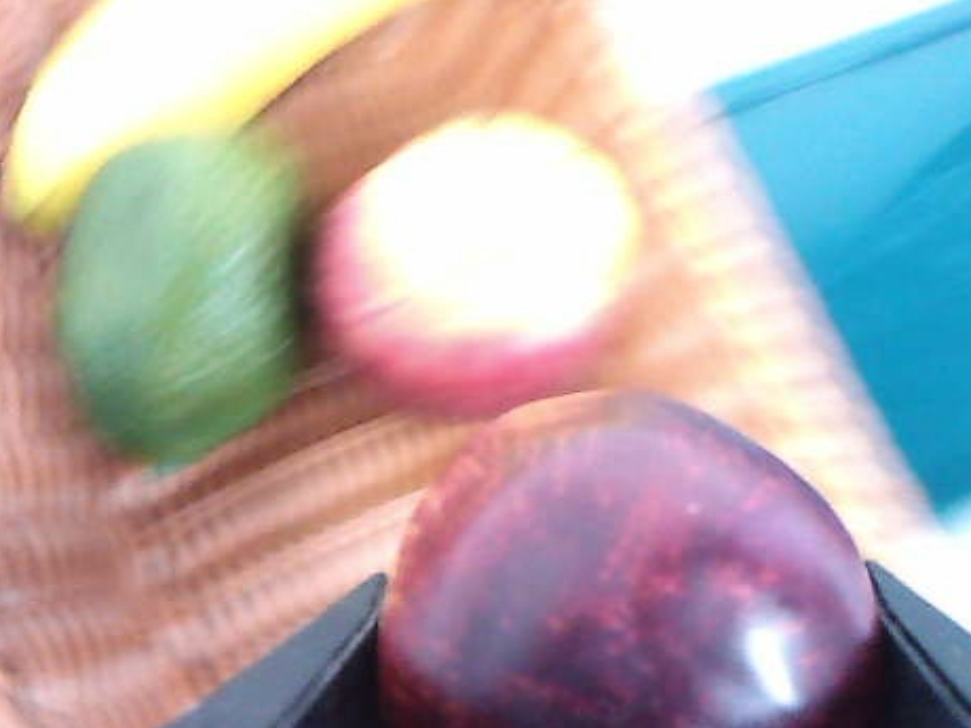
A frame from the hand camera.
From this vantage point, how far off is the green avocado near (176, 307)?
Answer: About 22.6 cm.
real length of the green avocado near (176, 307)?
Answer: 8.1 cm or so.
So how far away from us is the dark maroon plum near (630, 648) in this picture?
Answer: Close to 9.5 cm.
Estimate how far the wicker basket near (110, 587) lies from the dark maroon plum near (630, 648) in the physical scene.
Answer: Best guess: 20.6 cm.
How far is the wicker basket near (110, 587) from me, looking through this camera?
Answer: Around 24.8 cm.
